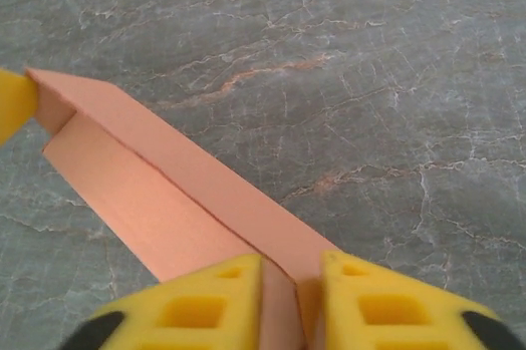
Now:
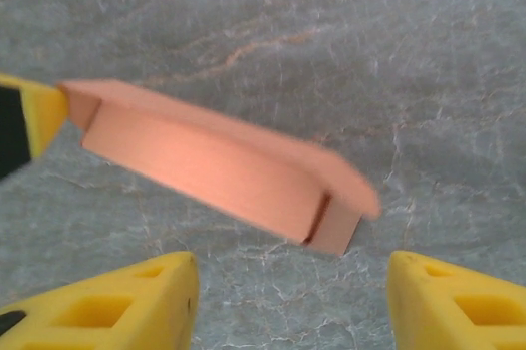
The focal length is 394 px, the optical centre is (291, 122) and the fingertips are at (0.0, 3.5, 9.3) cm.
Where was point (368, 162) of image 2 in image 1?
[392, 209]
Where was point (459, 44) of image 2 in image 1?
[488, 77]
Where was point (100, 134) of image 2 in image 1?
[66, 149]
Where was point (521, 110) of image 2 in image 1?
out of view
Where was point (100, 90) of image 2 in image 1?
[73, 90]
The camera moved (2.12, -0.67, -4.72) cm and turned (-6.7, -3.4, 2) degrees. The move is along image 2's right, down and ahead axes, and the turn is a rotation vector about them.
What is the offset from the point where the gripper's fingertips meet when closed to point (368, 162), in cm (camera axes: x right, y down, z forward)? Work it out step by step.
Match in image 1: (392, 209)
Lens distortion: small
Without the rotation = (392, 209) rotated by (6.7, 3.4, -2) degrees = (417, 159)
Disparity in x = 417 - 368 = 49 px
Pixels from centre = 417 - 291 = 126 px
Depth = (focal length * move right - pixels from centre * move ahead) / disparity = (394 * 2.12 - 126 * (-4.72)) / 49 = (835.28 - (-594.72)) / 49 = 1430 / 49 = 29.2 cm
Right of the camera = (x - centre x) * depth / focal length = (368 - 291) * 29.2 / 394 = 5.7 cm
Down from the camera = (y - centre y) * depth / focal length = (162 - 122) * 29.2 / 394 = 3.0 cm
Offset = (right, down, depth) - fingertips = (5.7, 3.0, 29.2) - (0.0, 3.5, 9.3) = (5.7, -0.5, 19.9) cm
Would the fingertips close on that exact spot? no
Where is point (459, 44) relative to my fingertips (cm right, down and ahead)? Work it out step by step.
Match in image 1: (488, 77)
Lens distortion: small
Without the rotation = (488, 77) rotated by (6.7, 3.4, -2) degrees = (520, 19)
Disparity in x = 520 - 459 = 61 px
Pixels from centre = 520 - 291 = 229 px
Depth = (focal length * move right - pixels from centre * move ahead) / disparity = (394 * 2.12 - 229 * (-4.72)) / 61 = (835.28 - (-1080.88)) / 61 = 1916.16 / 61 = 31.4 cm
Right of the camera: about 13.6 cm
Down from the camera: about -6.3 cm
Offset = (right, down, depth) - fingertips = (13.6, -6.3, 31.4) - (0.0, 3.5, 9.3) = (13.6, -9.8, 22.1) cm
Would the fingertips close on that exact spot? no
